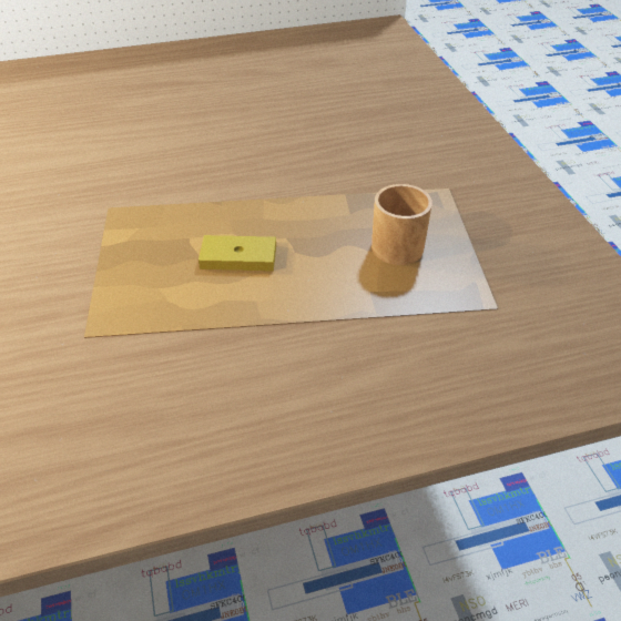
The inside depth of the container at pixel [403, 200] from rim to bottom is 7.4 centimeters.
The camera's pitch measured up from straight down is 44°.
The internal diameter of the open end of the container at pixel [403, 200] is 6.3 centimeters.
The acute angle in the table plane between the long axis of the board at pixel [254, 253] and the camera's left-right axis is 2°.
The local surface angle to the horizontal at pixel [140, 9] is 90°.
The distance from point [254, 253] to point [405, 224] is 19.5 centimeters.
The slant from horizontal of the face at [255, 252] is 0°.
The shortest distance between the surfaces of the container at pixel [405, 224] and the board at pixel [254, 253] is 12.7 centimeters.
